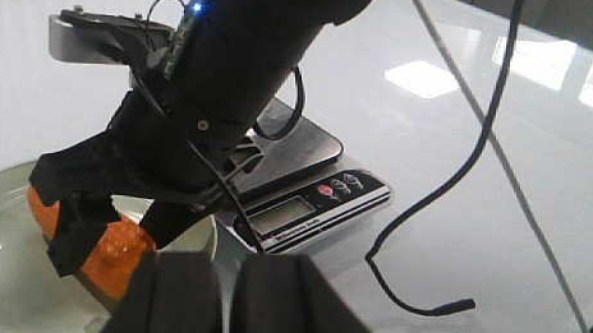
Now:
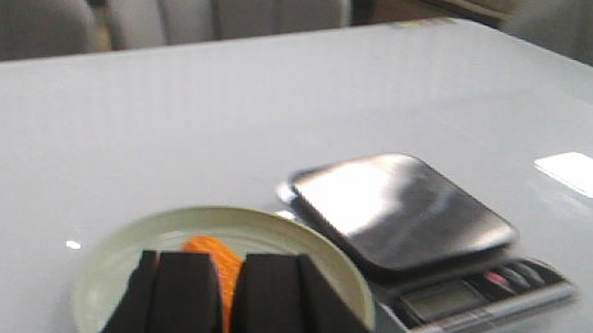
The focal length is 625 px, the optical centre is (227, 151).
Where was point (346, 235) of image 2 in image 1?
hidden
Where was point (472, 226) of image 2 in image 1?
[306, 146]
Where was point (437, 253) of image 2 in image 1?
[275, 175]
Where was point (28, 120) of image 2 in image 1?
out of view
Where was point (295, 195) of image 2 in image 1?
hidden
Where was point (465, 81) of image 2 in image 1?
hidden
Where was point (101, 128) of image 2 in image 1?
out of view
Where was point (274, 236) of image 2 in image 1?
hidden
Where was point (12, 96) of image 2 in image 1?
out of view
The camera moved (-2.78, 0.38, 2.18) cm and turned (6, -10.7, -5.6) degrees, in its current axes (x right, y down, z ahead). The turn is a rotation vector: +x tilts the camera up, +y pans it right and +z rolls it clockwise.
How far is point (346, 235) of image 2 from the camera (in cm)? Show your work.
Match in image 1: hidden, so can't triangulate
Estimated depth ≈ 46.9 cm
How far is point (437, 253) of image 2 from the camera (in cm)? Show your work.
Match in image 1: (275, 175)
Lens distortion: small
With the camera's turn undone = (275, 175) rotated by (-6, 10.7, 5.6) degrees = (391, 254)
Shift in x = 391 - 437 = -46 px
Pixels from centre = 391 - 227 = 164 px
Depth = (focal length · move right - pixels from centre · move ahead) / shift = (625 · (-2.78) - 164 · 2.18) / (-46) = (-1737.5 - 357.52) / (-46) = -2095.02 / (-46) = 45.5 cm
